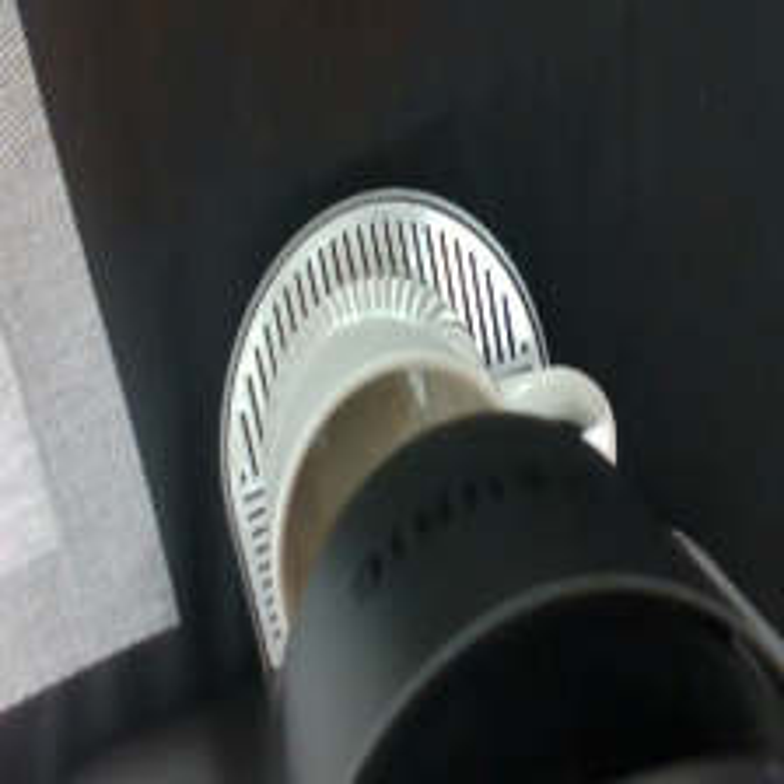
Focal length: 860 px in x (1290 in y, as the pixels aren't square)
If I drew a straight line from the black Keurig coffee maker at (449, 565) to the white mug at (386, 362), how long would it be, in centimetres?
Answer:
12.8 cm
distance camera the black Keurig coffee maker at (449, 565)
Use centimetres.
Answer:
16.0 cm
